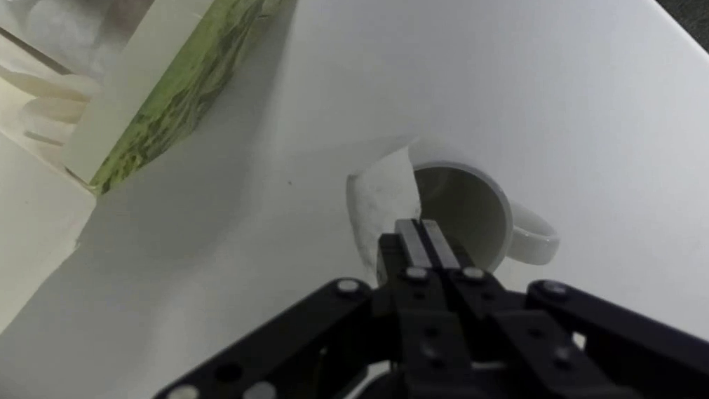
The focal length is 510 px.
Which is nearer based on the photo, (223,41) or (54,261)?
(54,261)

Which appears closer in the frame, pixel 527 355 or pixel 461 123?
pixel 527 355

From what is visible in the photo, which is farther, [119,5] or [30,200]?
[119,5]

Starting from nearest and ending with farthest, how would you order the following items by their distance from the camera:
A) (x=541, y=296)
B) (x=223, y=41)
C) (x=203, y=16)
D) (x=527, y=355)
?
(x=527, y=355)
(x=541, y=296)
(x=203, y=16)
(x=223, y=41)

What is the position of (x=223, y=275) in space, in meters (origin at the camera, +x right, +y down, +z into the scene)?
(-0.099, 0.057, 0.384)

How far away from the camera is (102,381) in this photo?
0.43m

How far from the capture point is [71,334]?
411 mm

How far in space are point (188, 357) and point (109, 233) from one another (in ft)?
0.40

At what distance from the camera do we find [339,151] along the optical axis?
0.34 metres

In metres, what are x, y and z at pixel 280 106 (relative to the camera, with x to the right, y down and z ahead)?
(-0.049, -0.061, 0.334)

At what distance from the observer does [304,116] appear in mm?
336

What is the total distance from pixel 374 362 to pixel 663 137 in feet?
0.94

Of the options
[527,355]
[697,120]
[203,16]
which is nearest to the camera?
[527,355]

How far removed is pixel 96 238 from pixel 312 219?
16.5cm

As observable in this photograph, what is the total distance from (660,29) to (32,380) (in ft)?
1.76

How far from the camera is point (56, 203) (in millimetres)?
217

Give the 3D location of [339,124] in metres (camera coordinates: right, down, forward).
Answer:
(-0.010, -0.049, 0.337)

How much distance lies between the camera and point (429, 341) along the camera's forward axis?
98mm

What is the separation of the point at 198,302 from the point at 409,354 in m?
0.33

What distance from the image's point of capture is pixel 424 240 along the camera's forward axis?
0.504ft

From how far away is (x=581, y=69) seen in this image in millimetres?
317

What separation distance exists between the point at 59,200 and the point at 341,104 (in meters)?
0.18

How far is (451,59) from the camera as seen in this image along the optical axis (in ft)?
1.05
